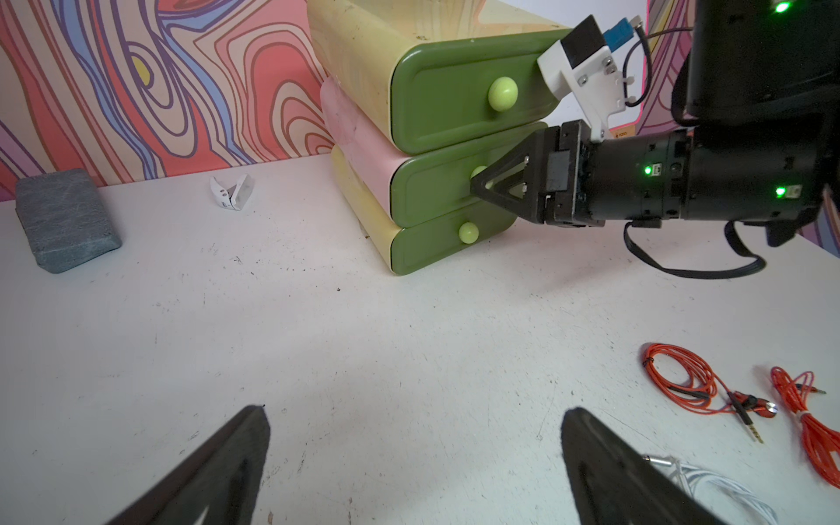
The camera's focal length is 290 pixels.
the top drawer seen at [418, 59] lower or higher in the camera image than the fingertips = Higher.
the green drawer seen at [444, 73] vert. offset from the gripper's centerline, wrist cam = Up by 0.10 meters.
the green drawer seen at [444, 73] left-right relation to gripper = Right.
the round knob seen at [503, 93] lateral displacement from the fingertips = Right by 0.07 meters.
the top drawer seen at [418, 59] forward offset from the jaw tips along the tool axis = 0.17 meters.
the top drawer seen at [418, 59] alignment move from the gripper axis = Left by 0.00 meters and up by 0.11 meters.
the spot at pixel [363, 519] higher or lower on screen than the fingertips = Lower.
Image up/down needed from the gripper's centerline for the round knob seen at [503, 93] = Up.
